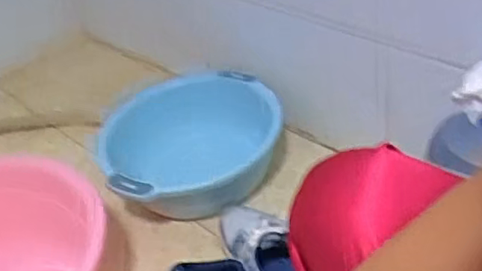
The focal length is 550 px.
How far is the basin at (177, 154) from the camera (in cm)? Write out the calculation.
Opposite edges: (95, 144), (279, 142)
True size: about 37.3 cm
Size in pixels = sqrt((279 - 95)^2 + (144 - 142)^2) = 184 px
Distance from the camera = focal length * true size / size in pixels = 550 * 37.3 / 184 = 111.5 cm
